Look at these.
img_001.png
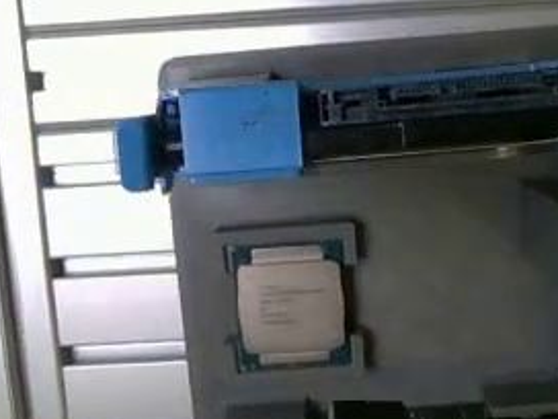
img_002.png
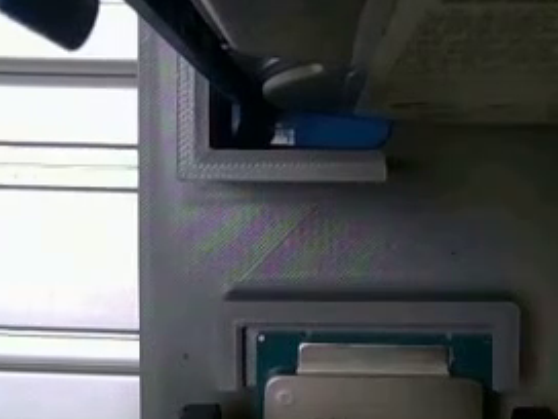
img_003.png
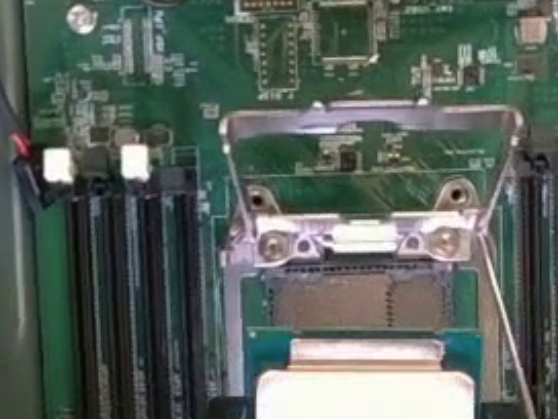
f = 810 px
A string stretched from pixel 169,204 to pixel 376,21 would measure three inches.
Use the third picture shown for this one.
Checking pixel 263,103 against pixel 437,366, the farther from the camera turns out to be pixel 263,103.
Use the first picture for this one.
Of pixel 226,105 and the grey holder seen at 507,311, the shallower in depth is pixel 226,105.
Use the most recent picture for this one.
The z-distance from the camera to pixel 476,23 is nine inches.
